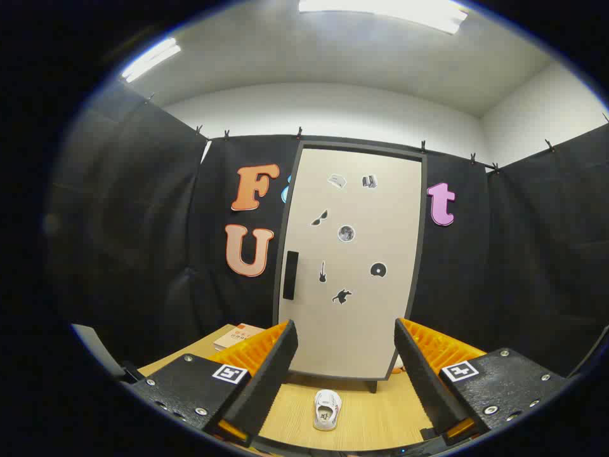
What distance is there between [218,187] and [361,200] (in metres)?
1.007

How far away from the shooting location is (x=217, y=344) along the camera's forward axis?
67.2 cm

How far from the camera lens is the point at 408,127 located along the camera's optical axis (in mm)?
1229

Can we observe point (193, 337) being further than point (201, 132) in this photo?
No

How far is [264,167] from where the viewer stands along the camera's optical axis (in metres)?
1.183

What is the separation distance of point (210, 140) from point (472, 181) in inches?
71.47

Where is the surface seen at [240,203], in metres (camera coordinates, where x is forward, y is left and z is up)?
(1.165, 0.374, 0.166)

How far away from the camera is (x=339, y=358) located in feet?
1.593

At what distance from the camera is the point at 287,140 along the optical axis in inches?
47.31

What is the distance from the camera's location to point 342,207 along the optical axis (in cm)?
52.5

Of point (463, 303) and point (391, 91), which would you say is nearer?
point (463, 303)

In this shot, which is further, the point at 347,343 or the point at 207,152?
the point at 207,152

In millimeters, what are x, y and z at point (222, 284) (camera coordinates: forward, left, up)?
(1113, 494, -363)

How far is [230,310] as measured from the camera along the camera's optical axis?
1.088 m

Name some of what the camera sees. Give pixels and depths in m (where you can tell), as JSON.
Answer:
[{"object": "flat reddish booklet", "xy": [236, 335], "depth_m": 0.713}, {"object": "tall beige shoe cabinet", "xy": [353, 260], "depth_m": 0.504}, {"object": "light wooden table", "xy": [375, 419]}, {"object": "black handle", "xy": [290, 275], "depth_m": 0.515}]

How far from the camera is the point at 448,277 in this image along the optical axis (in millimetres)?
903

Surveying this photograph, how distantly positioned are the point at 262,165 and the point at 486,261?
1482 millimetres

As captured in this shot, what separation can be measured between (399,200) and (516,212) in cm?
83.8
